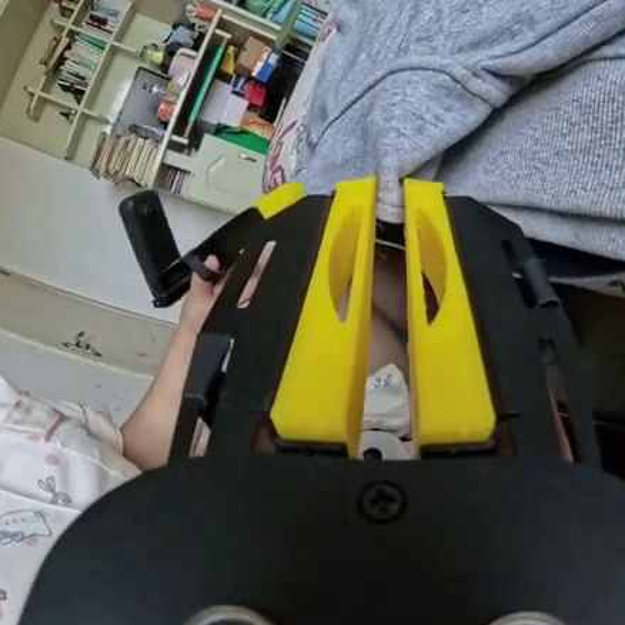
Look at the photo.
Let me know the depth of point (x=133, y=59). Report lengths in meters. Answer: It's about 2.7 metres away.
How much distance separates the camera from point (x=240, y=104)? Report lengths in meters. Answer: Point (x=240, y=104) sits about 2.8 metres away.
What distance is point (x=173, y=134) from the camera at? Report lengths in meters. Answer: Roughly 2.6 metres from the viewpoint.
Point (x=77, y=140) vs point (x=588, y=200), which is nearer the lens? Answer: Point (x=588, y=200) is closer to the camera.
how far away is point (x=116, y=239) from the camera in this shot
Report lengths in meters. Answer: About 3.2 metres from the camera.
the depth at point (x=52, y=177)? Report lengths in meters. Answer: 2.9 metres, roughly.
